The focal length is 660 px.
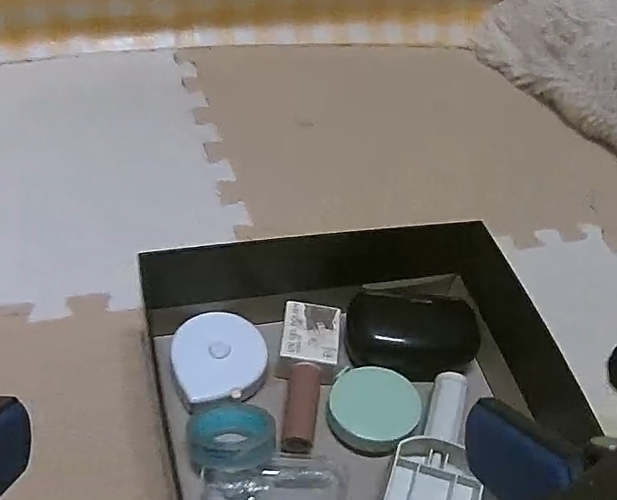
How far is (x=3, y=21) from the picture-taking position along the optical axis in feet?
1.699

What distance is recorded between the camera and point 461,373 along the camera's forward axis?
0.382m

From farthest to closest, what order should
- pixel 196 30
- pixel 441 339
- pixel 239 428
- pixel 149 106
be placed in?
pixel 196 30
pixel 149 106
pixel 441 339
pixel 239 428

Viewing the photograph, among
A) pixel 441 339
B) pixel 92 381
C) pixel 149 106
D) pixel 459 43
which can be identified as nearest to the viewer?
pixel 92 381

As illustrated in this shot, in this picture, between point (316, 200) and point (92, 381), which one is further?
point (316, 200)

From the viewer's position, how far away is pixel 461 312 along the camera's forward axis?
0.380 metres

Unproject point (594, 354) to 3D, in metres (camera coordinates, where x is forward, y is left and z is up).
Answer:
(0.411, -0.192, -0.069)

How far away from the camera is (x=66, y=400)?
1.076 ft

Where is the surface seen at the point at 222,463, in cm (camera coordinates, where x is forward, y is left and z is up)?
(30.0, 3.9, -10.1)

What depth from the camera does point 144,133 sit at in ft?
1.630

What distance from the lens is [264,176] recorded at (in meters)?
0.482

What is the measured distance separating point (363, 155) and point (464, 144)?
0.326 feet

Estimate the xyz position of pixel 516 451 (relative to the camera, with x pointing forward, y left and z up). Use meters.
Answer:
(0.116, -0.039, -0.038)

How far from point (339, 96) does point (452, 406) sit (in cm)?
32.6

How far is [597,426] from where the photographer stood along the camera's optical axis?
0.971 ft

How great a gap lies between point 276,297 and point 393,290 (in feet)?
0.240

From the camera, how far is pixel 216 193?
46.1cm

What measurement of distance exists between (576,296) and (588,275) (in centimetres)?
2.6

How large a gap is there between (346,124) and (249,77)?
0.101m

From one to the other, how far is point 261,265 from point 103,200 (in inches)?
5.79

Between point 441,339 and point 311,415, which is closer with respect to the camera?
point 311,415

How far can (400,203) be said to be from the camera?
1.583 feet

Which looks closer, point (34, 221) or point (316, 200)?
point (34, 221)
